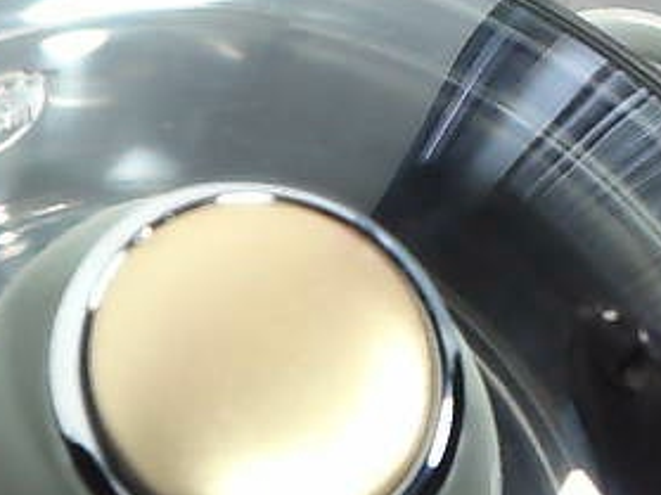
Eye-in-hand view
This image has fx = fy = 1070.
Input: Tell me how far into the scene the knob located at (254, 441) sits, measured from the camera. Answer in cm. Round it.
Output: From the viewpoint of this photo, the knob located at (254, 441) is 12 centimeters away.
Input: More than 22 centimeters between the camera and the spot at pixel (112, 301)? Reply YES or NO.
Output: NO
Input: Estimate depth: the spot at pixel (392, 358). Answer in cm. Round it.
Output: From the lens, the spot at pixel (392, 358) is about 13 centimeters away.
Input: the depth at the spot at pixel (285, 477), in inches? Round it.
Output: From the lens, the spot at pixel (285, 477) is about 5 inches away.
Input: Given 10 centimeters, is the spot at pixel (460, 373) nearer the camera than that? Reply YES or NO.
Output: NO
